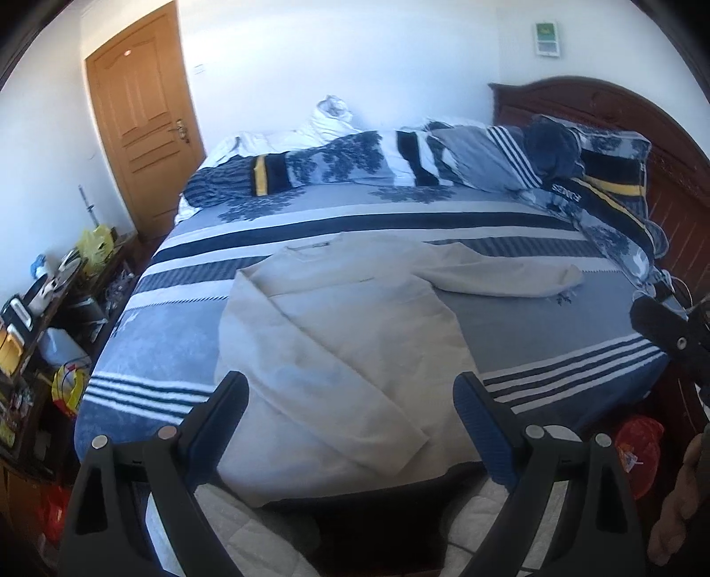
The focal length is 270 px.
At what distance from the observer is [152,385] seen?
17.35 inches

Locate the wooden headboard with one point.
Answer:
(630,115)

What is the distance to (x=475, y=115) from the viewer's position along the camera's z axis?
1690 mm

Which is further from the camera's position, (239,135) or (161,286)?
(239,135)

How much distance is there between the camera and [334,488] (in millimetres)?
325

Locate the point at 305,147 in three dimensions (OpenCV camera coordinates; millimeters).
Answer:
(-220, -715, 1145)

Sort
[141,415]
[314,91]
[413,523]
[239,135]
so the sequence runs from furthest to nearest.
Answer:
1. [314,91]
2. [239,135]
3. [141,415]
4. [413,523]

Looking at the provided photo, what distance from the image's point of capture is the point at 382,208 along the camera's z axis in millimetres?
865

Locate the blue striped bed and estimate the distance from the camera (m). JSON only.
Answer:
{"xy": [577, 328], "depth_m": 0.450}

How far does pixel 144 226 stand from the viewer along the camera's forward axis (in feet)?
6.618

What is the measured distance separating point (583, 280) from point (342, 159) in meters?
0.990

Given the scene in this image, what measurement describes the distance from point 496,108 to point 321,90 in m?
1.394

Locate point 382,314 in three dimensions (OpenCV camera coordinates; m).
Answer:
(0.058, 0.032, 0.522)

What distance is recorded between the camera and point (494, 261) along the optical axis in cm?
61.8

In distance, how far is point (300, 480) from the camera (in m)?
0.330

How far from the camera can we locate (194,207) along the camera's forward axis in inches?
42.13

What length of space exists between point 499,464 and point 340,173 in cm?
113.9

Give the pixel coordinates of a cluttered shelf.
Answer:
[40,310]

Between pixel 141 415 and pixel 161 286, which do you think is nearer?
pixel 141 415

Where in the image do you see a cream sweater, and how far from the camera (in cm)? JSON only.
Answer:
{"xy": [351, 337], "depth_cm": 49.1}

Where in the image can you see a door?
(142, 133)

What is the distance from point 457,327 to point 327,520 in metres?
0.413
